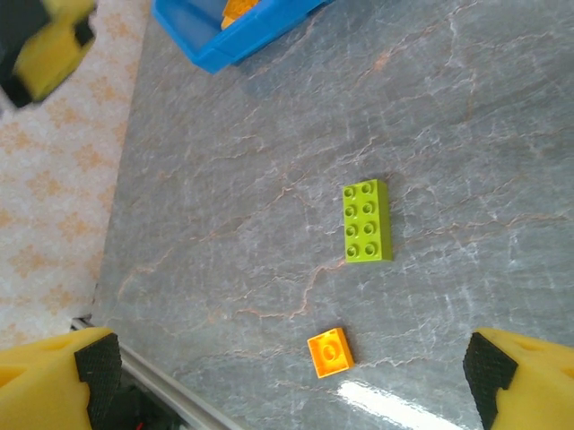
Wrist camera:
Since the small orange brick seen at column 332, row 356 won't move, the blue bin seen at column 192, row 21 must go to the right in the image to meet it.
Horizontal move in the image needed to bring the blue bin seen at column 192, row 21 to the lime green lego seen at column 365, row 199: right.
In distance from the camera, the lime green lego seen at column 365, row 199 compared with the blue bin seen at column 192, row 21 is closer.
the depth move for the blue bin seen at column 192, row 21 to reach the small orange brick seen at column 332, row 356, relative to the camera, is closer
